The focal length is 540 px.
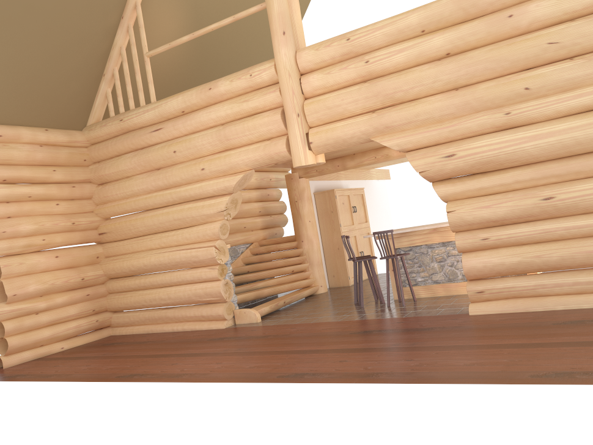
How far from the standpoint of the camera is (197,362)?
24.6ft

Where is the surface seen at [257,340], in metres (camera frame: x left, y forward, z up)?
(0.60, 8.36, -1.81)

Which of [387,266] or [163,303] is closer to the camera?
[387,266]

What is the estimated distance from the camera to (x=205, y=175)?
32.9ft

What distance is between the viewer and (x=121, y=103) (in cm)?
1123

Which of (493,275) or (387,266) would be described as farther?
(387,266)

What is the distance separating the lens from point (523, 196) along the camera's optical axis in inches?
285

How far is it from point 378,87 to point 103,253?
22.8ft

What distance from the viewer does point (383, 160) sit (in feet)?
38.8

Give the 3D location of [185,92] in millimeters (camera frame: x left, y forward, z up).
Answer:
(2068, 10138, 2415)

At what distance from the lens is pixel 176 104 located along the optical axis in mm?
10242

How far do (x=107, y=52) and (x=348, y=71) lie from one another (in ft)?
17.9

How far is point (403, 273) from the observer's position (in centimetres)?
1000

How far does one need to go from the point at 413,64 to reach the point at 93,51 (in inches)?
256

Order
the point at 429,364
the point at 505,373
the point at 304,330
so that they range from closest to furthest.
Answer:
the point at 505,373 → the point at 429,364 → the point at 304,330

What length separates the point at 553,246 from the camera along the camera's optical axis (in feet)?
23.3

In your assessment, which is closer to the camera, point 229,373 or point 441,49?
point 229,373

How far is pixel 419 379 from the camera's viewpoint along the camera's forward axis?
513 centimetres

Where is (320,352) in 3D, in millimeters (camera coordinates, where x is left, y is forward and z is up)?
(-306, 6841, -1646)

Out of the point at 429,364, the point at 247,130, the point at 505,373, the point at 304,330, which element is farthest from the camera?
the point at 247,130

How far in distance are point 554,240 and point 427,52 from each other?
3.17m

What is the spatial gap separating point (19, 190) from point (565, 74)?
30.3ft

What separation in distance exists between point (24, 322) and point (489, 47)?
9.08 metres
